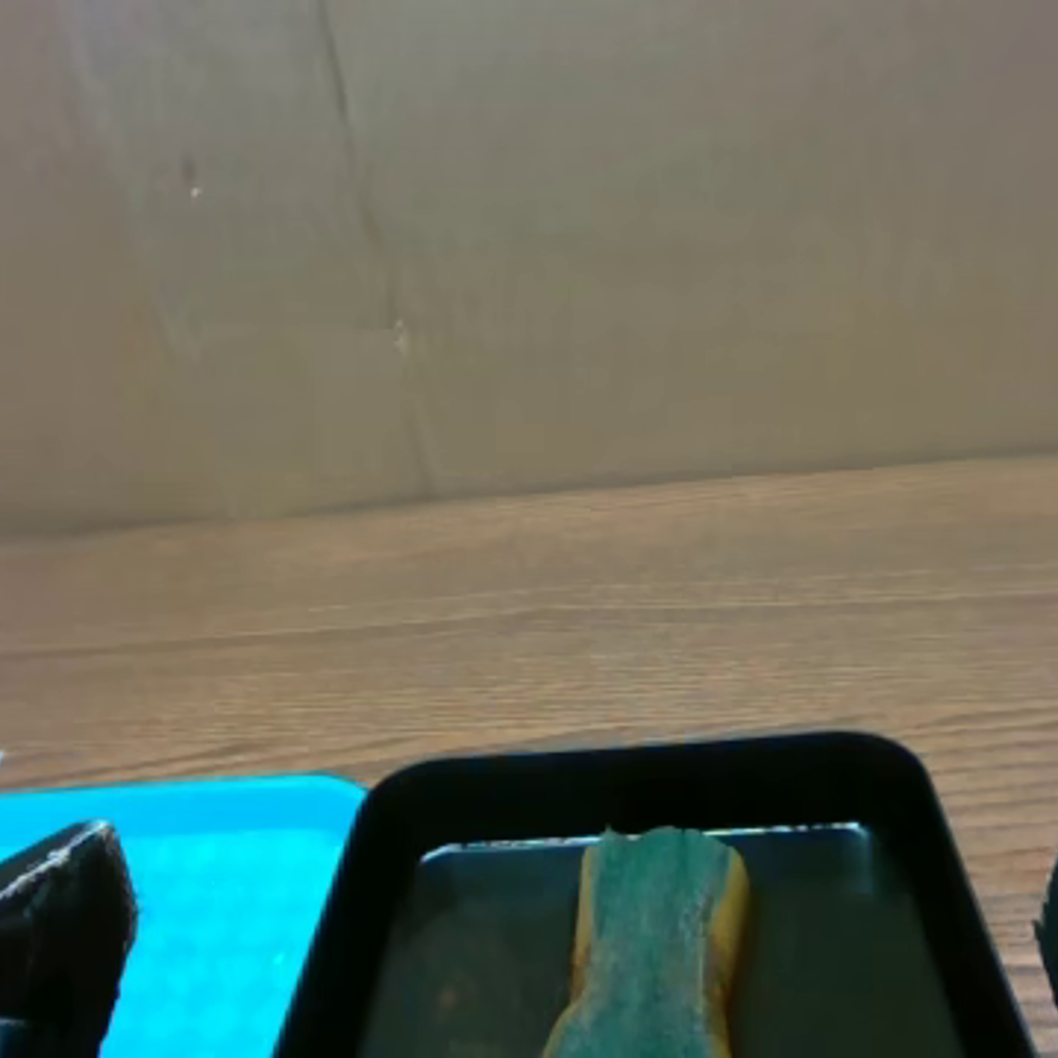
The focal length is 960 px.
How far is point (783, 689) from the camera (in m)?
0.421
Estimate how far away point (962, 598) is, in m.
0.469
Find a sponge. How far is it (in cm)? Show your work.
Location: (665, 880)
Edges: (574, 938), (734, 959)
Apparent size = √((734 − 574)² + (959 − 938)²) = 161 px
Real size ≈ 4.8 cm
Depth = focal length × real size / apparent size = 960 × 4.8 / 161 = 28.6 cm
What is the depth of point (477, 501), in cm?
65.6
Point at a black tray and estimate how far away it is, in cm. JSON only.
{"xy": [436, 971], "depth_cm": 30.7}
